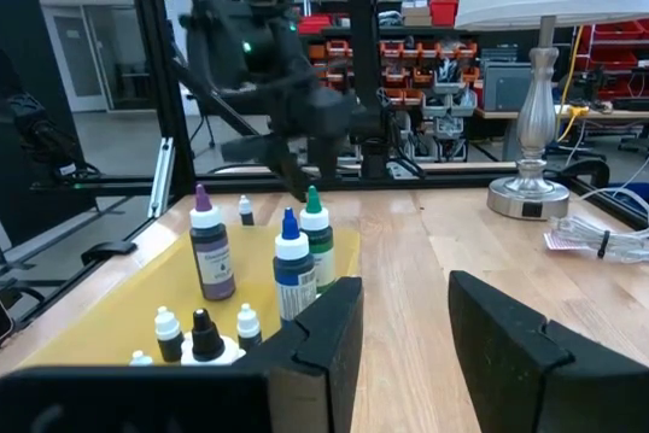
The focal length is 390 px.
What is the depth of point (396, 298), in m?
0.408
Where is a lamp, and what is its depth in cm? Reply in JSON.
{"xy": [526, 197], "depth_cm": 59.4}
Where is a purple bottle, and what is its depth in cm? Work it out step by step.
Location: (206, 233)
Opposite edges: (198, 185), (221, 298)
Span in pixels = √((221 − 198)² + (298 − 185)²) = 115 px
Physical span ≈ 11.7 cm
Distance from the camera = focal length × physical span ÷ span in pixels = 390 × 11.7 ÷ 115 = 39.7 cm
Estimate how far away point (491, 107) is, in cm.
220.2
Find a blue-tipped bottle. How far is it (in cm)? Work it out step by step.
Location: (292, 261)
Opposite edges: (275, 268), (314, 264)
Span in pixels = √((314 − 275)² + (268 − 264)²) = 39 px
Physical span ≈ 3.2 cm
Distance from the camera = focal length × physical span ÷ span in pixels = 390 × 3.2 ÷ 39 = 32.0 cm
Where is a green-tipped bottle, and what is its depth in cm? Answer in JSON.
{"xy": [314, 216], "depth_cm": 36.3}
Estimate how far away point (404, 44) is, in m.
2.081
